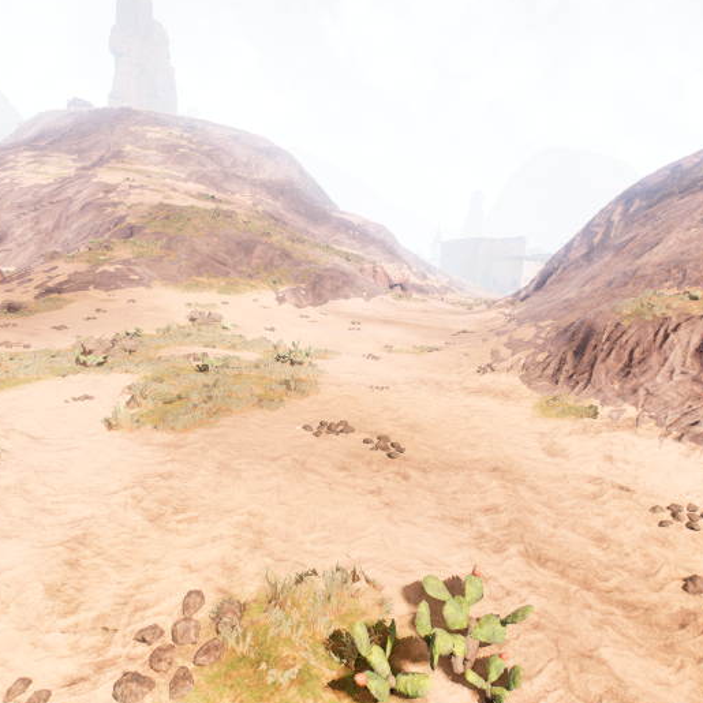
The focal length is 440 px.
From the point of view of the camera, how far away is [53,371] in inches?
388

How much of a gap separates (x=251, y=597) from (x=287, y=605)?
17.5 inches

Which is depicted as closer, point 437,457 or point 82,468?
point 82,468

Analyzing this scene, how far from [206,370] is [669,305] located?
1050 centimetres

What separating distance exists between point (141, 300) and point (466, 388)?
52.8 ft

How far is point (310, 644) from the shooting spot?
3156mm

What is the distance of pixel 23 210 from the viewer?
37.9 metres

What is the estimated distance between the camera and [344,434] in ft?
23.6

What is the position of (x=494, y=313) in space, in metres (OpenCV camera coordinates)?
(9.28, -2.48, 27.55)

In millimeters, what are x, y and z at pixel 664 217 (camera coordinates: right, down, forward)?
(14912, -6376, 19890)

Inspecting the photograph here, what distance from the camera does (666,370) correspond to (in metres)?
7.76

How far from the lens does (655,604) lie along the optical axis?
3.67 metres

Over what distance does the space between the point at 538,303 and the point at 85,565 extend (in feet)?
76.7

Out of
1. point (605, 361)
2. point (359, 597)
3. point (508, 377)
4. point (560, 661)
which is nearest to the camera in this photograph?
point (560, 661)

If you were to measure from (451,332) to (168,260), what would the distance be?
16.3m

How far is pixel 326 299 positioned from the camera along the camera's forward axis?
29.6 metres

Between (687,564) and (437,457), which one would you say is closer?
(687,564)

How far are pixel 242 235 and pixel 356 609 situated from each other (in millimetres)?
30647

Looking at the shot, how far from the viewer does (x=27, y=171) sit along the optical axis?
47837mm

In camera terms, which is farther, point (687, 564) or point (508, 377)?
point (508, 377)

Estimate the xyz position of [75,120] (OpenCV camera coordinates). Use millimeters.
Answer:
(-40600, -34251, 66045)

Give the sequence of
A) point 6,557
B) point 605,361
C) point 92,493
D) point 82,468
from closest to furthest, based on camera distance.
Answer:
point 6,557, point 92,493, point 82,468, point 605,361

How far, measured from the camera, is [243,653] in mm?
3069
